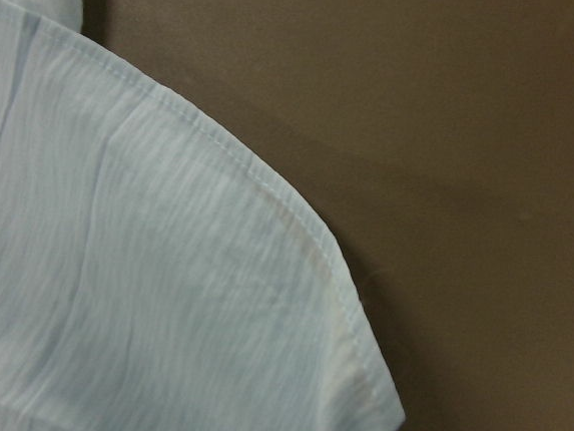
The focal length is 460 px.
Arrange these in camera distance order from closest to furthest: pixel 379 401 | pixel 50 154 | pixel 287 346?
pixel 379 401 → pixel 287 346 → pixel 50 154

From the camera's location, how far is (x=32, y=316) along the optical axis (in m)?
0.202

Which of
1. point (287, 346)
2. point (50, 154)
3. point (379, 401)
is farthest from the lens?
point (50, 154)

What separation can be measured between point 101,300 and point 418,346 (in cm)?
13.1

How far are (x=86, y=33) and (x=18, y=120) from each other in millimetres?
50

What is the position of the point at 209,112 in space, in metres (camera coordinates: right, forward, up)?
(-0.032, 0.192, 0.043)

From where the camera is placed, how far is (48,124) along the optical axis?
0.665 feet

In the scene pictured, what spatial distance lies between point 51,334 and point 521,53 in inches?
8.68

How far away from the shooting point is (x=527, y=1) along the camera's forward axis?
0.561 ft

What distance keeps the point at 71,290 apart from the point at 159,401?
60 mm

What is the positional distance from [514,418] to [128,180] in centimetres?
17.6

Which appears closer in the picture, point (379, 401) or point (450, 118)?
point (379, 401)

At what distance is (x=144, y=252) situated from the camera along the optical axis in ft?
0.628

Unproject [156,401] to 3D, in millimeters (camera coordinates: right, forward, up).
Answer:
(-53, 190, -76)

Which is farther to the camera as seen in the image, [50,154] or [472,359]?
[50,154]

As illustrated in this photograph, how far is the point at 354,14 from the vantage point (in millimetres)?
182

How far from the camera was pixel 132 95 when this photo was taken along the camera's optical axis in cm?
19.2

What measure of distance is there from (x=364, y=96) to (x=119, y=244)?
0.384 ft

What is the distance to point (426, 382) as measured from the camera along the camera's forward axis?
6.96 inches

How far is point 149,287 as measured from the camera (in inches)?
7.53

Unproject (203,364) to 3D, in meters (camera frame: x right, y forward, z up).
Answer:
(-0.033, 0.184, -0.059)

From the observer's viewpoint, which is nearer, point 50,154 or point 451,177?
point 451,177

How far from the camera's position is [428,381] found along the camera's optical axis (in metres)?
0.177
